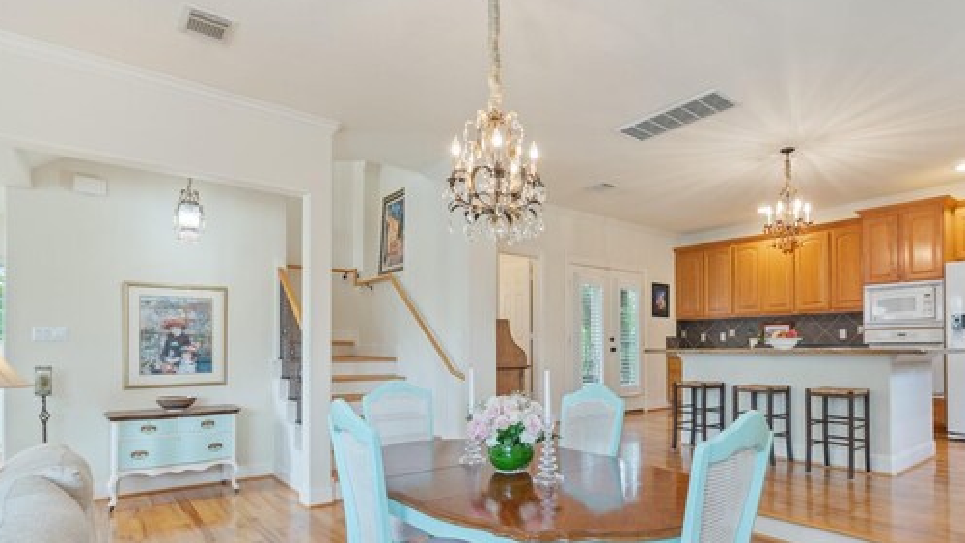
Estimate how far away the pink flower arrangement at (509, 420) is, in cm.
202.7
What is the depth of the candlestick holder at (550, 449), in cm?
204.7
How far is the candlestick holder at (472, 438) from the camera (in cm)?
235.4
